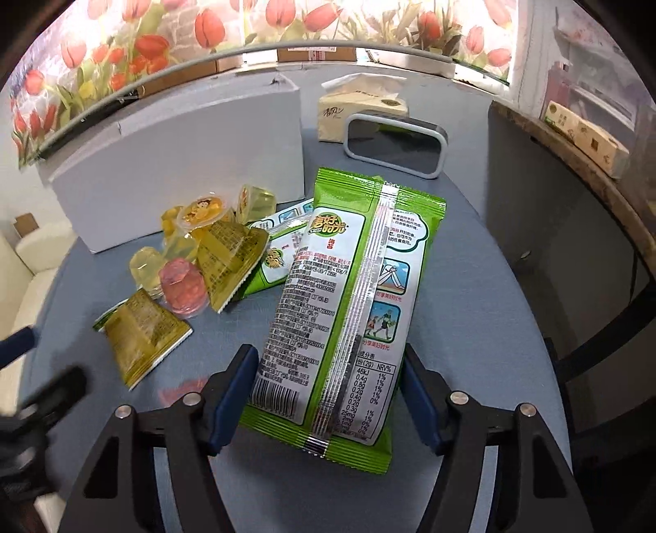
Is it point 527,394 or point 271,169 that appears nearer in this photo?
point 527,394

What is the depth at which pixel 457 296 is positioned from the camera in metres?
0.185

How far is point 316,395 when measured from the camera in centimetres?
9.8

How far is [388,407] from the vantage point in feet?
0.309

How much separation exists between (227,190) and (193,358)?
161mm

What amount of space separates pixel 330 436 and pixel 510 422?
7.2 centimetres

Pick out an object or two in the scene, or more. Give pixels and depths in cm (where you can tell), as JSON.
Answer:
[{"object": "pink cup", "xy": [182, 287], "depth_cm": 16.2}, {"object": "sachets", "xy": [141, 332], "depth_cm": 14.5}, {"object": "white box", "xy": [184, 156], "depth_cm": 18.1}, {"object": "yellow cups", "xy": [204, 211], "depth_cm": 18.0}, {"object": "tissue pack", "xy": [355, 107], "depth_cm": 30.2}, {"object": "grey-framed mirror", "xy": [394, 139]}]

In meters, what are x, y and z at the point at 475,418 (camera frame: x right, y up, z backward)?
(0.048, -0.043, -0.061)

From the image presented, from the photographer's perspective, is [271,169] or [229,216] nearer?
[229,216]

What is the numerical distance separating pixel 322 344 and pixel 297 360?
0.013 metres

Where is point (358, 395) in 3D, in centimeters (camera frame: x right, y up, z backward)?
(1.5, -4.6, -9.6)

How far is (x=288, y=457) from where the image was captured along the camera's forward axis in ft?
0.391

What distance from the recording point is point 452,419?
6.7 centimetres

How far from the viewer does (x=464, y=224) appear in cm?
23.9

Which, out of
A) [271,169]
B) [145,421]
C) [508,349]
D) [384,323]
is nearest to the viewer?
[145,421]

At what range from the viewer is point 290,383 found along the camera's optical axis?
0.101 meters

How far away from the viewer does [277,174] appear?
0.746 feet

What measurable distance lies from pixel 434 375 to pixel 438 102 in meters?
0.615
